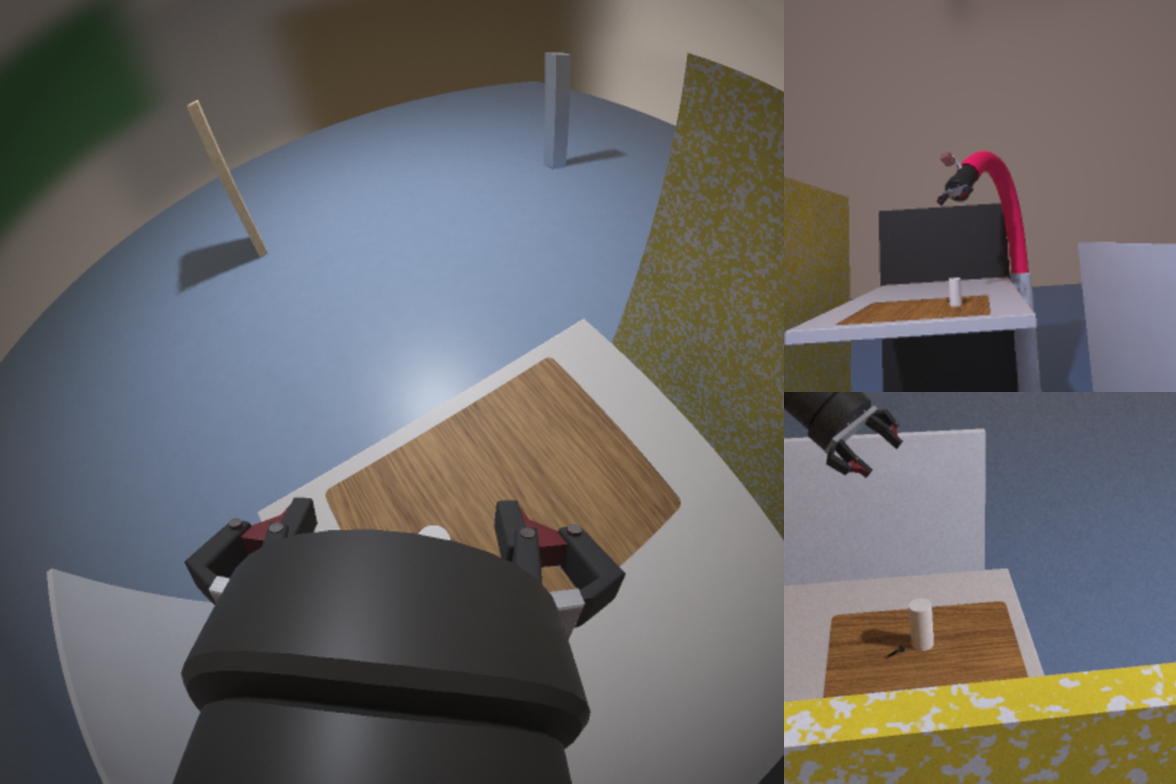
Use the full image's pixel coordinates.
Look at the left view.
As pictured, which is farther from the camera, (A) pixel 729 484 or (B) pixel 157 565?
(B) pixel 157 565

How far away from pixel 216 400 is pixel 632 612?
155.2 cm

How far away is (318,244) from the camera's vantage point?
75.09 inches

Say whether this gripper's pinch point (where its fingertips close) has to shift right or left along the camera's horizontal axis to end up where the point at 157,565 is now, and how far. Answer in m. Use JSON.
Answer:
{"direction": "left", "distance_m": 0.921}

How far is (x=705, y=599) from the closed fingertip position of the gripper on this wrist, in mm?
412

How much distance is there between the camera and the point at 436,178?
209.6 centimetres

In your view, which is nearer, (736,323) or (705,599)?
(705,599)

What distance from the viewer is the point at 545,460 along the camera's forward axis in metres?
0.40

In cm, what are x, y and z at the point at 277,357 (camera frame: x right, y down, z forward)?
(-48.3, -14.2, 148.5)

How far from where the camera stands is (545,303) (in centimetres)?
133.1

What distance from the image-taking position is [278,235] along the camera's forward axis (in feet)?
6.85

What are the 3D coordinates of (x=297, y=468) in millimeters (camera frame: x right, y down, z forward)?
(-319, 255, 1186)

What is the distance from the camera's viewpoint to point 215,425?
1374mm

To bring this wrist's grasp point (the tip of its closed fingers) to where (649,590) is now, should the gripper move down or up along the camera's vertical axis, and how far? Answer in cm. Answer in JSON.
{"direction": "down", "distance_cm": 17.6}

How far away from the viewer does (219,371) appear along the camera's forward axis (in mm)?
1530

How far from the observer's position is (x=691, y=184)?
0.31m

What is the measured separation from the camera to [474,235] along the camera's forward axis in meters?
1.66

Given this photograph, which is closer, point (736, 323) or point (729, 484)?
point (729, 484)

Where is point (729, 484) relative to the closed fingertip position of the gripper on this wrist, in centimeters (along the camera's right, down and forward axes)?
(41.8, 7.7, 18.4)

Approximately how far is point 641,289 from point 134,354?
2393mm

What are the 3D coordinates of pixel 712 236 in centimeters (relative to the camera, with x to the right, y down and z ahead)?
(42.4, -21.3, 32.0)

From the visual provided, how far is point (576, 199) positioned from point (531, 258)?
0.71 m

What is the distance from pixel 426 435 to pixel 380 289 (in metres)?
1.23

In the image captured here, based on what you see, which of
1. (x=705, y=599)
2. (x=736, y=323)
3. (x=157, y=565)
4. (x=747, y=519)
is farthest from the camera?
(x=157, y=565)

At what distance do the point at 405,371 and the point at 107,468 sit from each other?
1537mm

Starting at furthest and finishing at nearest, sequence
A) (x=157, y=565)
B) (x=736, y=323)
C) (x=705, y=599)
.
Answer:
1. (x=157, y=565)
2. (x=736, y=323)
3. (x=705, y=599)

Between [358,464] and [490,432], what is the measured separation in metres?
0.17
